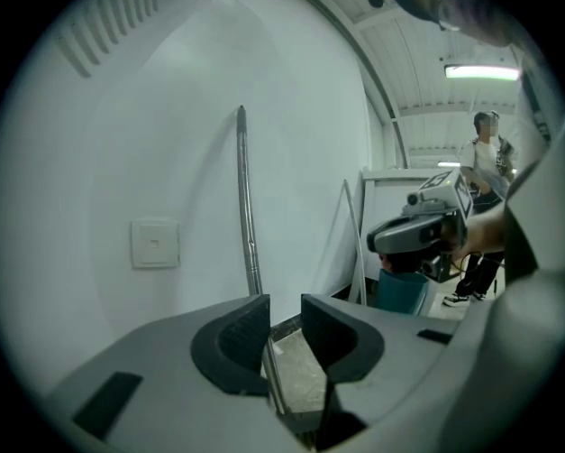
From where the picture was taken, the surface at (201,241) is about 25 centimeters away.
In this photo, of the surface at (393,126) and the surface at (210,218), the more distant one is the surface at (393,126).
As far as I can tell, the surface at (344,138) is 56 centimeters from the camera.
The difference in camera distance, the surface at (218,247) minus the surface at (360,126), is -43 centimeters.
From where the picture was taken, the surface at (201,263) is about 25 centimeters away.
